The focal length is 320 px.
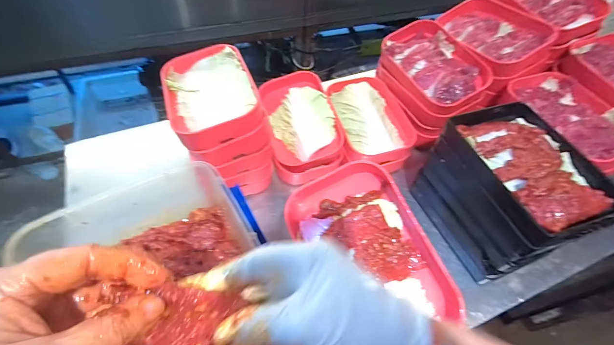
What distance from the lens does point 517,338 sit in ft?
3.777

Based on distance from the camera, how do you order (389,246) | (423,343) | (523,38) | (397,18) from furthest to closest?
(397,18) > (523,38) > (389,246) > (423,343)

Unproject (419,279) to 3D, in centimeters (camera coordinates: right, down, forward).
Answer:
(11.3, 10.8, 32.2)

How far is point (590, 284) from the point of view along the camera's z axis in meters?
0.773

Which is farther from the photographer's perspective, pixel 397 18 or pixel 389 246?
pixel 397 18

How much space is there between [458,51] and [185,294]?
605mm

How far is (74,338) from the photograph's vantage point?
141 millimetres

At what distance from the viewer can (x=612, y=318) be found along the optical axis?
1106mm

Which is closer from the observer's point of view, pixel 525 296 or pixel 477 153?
pixel 477 153

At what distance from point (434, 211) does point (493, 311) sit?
0.160 m

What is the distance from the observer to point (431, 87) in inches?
21.75

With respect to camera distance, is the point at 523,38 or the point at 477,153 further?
the point at 523,38

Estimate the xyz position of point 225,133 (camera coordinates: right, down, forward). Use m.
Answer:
(-0.108, -0.052, 0.415)

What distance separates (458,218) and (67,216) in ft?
1.727

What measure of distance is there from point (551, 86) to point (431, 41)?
0.703 ft

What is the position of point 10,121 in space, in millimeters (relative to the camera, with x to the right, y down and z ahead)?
(-1429, -249, 1472)

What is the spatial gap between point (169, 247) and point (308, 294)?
0.350m

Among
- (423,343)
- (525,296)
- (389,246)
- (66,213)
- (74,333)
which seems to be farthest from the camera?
(525,296)

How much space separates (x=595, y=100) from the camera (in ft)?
1.700

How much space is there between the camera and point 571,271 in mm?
492

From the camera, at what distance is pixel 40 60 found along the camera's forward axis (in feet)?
4.927

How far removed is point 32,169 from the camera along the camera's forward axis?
56.99 inches

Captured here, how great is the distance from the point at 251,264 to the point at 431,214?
1.343 ft
